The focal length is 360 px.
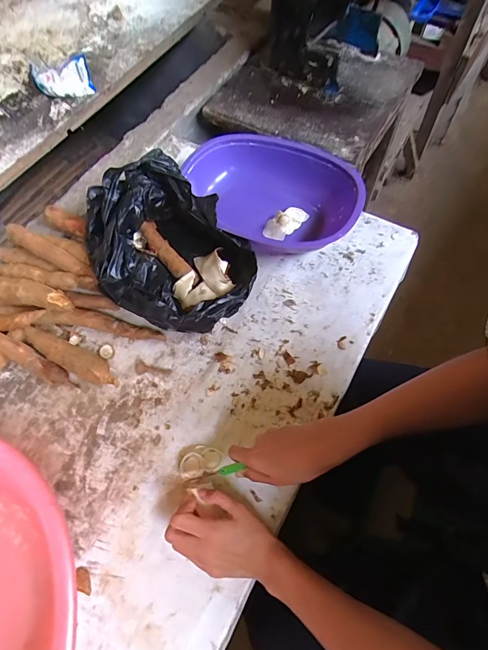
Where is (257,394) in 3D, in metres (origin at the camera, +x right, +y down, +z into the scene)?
(0.020, 0.098, 0.508)

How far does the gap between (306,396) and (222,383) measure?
121 mm

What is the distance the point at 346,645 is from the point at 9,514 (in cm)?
40.6

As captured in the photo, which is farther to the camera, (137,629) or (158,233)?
(158,233)

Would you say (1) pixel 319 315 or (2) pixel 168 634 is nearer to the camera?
(2) pixel 168 634

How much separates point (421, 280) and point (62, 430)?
1212 millimetres

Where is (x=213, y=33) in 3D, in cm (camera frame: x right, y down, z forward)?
(-7.6, -74.8, 90.7)

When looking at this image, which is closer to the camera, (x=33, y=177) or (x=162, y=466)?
(x=162, y=466)

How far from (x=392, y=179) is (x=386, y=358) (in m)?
0.72

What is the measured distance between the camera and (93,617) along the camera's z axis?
1.349 feet

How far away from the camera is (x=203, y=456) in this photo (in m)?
0.47

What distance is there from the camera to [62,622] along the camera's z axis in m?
0.33

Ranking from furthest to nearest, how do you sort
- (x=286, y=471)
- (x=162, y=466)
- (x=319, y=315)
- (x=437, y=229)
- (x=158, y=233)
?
1. (x=437, y=229)
2. (x=158, y=233)
3. (x=319, y=315)
4. (x=162, y=466)
5. (x=286, y=471)

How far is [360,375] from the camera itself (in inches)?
23.00

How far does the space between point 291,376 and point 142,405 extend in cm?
21.8

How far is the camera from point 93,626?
0.41m

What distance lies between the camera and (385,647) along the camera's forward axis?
0.30 metres

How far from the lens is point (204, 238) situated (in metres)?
0.63

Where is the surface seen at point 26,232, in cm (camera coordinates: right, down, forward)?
(-35.1, -15.1, 57.8)

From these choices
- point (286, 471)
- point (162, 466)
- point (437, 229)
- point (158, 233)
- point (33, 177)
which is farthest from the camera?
point (33, 177)

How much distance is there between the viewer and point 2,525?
44.5 cm

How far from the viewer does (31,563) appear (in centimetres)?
42.8

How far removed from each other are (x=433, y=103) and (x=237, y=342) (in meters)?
1.13
